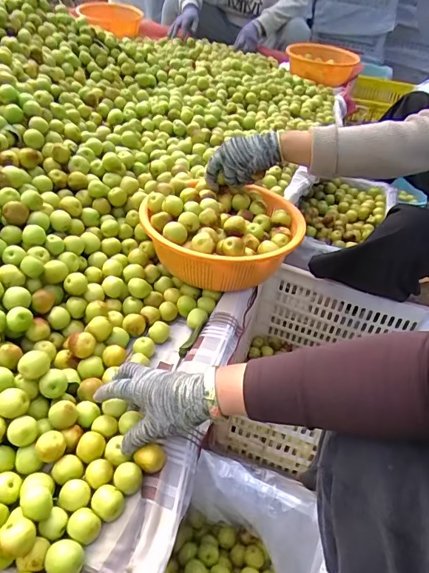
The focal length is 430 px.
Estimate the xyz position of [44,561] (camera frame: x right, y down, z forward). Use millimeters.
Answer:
(-165, 266, 417)

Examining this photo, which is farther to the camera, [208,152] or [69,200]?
[208,152]

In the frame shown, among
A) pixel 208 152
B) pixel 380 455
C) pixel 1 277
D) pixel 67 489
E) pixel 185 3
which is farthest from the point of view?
pixel 185 3

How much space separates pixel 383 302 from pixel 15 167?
0.736 metres

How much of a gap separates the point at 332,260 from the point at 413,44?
2.236 m

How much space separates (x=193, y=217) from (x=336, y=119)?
960 millimetres

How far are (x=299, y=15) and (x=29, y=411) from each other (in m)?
2.166

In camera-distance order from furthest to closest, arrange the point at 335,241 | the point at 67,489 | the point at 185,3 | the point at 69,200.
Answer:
the point at 185,3, the point at 335,241, the point at 69,200, the point at 67,489

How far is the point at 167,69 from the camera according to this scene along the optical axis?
1398 mm

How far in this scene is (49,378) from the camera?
520mm

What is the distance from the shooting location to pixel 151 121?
1.029 metres

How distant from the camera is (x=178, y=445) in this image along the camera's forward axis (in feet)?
1.706

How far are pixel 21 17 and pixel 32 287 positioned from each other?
0.887 m

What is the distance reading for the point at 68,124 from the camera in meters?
0.861

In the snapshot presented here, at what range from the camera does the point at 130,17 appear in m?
1.973

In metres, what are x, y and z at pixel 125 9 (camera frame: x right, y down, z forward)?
(-0.415, -1.289, 1.999)

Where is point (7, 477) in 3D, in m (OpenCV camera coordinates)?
(-0.224, 0.206, 0.464)

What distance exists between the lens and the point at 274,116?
48.42 inches

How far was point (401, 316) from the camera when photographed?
0.891 meters

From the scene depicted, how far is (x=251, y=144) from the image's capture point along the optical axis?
28.10 inches

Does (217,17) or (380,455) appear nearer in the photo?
(380,455)

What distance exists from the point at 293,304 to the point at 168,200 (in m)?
0.455

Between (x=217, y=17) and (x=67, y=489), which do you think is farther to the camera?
(x=217, y=17)
